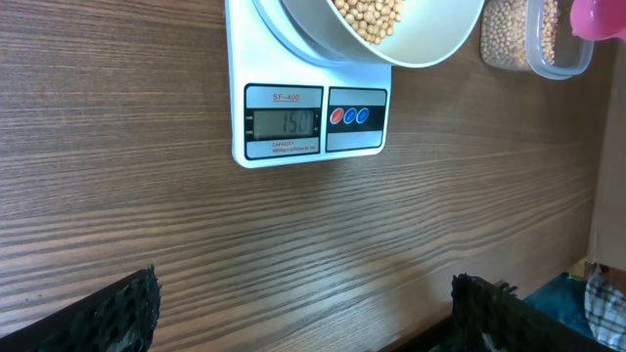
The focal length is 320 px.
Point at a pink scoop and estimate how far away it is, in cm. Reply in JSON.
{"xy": [599, 15], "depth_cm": 37.0}
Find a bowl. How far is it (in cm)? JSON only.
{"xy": [433, 29], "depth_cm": 23.4}
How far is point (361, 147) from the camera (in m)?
0.295
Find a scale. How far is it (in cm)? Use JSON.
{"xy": [309, 97], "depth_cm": 25.1}
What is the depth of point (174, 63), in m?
0.214
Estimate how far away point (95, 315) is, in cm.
6.7
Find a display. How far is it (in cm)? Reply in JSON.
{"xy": [279, 123], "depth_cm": 24.2}
